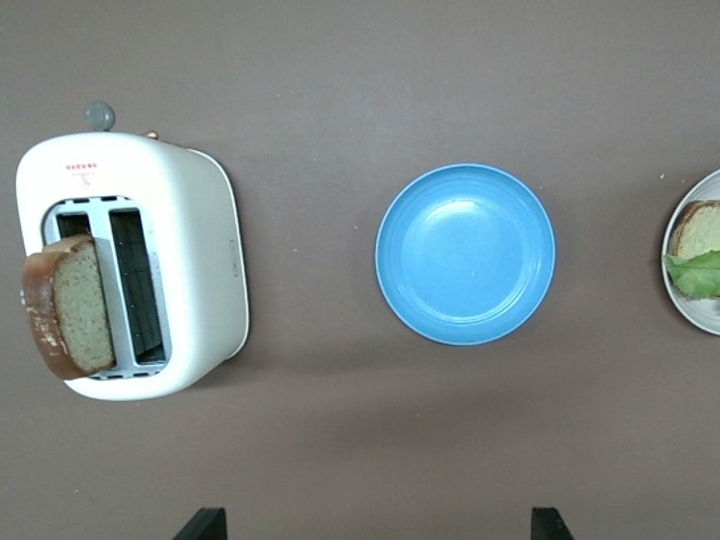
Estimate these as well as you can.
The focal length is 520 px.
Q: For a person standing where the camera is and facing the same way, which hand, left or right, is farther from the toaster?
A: right
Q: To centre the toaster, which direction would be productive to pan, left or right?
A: left
